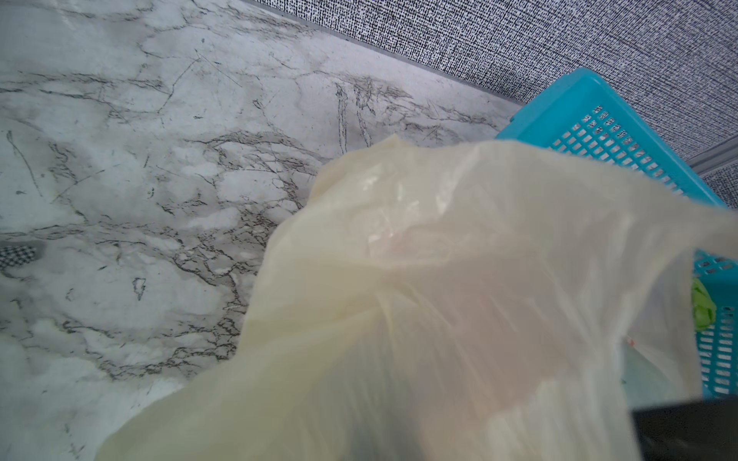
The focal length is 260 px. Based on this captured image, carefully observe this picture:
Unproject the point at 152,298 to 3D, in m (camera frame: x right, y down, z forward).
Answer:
(-0.165, 0.044, 0.188)

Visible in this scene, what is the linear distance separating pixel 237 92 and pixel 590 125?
0.44 metres

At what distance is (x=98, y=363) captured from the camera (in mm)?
168

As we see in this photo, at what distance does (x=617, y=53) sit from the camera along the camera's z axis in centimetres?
40.6

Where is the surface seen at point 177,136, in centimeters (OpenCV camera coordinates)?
(-18.2, -8.4, 23.4)

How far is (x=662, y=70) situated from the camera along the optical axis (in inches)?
16.81

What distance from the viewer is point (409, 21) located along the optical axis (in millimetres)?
369

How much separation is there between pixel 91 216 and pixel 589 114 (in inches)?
20.86

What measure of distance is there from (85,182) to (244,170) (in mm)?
111

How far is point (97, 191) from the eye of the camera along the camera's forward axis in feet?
0.66

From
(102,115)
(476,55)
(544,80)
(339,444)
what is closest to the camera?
(339,444)

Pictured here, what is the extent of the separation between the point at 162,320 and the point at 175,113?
0.18m

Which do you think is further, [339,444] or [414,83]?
[414,83]

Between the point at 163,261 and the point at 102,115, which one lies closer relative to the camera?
the point at 163,261

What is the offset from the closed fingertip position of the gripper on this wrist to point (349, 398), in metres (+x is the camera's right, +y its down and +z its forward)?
(-0.019, 0.055, 0.082)

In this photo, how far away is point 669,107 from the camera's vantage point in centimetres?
48.3

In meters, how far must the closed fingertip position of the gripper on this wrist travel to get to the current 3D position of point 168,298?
0.18

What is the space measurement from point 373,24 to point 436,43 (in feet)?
0.32

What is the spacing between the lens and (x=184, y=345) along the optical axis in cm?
18.5

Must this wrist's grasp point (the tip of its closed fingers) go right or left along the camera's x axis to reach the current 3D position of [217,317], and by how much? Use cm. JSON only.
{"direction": "left", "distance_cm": 12.2}

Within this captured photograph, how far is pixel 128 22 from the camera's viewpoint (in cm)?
25.6

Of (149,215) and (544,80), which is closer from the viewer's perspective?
(149,215)

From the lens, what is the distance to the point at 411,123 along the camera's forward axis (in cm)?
33.5

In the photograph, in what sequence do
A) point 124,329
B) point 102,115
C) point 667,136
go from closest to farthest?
point 124,329 → point 102,115 → point 667,136

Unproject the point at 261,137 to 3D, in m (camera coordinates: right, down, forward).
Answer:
(-0.117, -0.092, 0.260)

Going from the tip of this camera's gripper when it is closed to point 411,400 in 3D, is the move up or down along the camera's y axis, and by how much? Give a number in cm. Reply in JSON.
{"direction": "down", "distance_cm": 6.1}

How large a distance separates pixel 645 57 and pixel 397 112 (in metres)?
0.42
